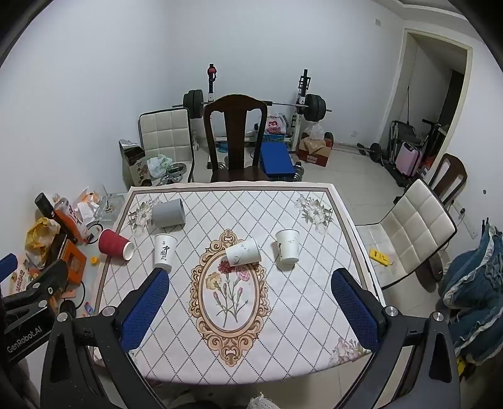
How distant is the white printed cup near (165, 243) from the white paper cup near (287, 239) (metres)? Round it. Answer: 0.35 metres
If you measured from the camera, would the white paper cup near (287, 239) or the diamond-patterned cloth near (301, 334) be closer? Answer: the diamond-patterned cloth
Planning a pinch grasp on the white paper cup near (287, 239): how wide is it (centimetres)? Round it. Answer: 6 centimetres
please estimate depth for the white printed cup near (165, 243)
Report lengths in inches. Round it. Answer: 20 inches
